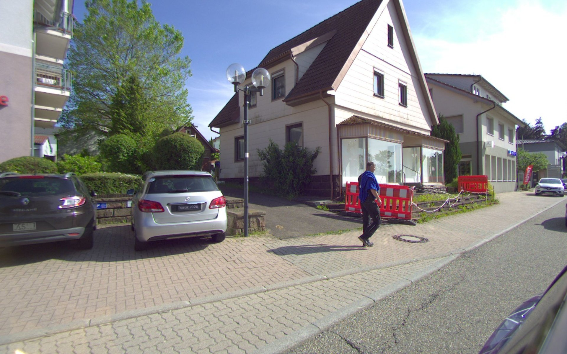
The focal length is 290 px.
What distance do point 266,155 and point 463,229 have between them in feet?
26.2

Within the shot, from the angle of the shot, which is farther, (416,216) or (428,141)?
(428,141)

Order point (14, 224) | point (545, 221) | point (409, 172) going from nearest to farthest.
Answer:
point (14, 224) → point (545, 221) → point (409, 172)

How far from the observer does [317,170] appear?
1236 cm

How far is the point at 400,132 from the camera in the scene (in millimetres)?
13100

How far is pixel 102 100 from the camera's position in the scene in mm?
25149

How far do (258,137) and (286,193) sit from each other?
411cm

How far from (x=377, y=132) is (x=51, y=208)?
10.7m

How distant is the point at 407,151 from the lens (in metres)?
15.8

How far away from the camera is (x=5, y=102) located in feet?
32.0

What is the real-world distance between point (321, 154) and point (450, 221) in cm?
520

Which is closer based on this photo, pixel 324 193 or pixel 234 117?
pixel 324 193

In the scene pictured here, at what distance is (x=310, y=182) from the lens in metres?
12.6

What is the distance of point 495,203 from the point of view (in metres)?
15.2

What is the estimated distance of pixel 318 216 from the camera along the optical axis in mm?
9231

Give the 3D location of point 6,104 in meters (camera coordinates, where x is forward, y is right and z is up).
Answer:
(9.74, -9.09, 2.22)

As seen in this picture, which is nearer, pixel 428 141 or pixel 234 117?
pixel 428 141

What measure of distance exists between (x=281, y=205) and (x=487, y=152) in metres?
19.7

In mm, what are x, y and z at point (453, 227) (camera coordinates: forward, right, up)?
(8382, 4980, -1484)

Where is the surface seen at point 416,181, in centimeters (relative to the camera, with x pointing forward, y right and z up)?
(1521, 708, -38)

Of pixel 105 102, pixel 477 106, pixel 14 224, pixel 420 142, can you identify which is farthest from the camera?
pixel 105 102

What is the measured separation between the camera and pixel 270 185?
1382cm

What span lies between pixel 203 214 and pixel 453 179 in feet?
62.0
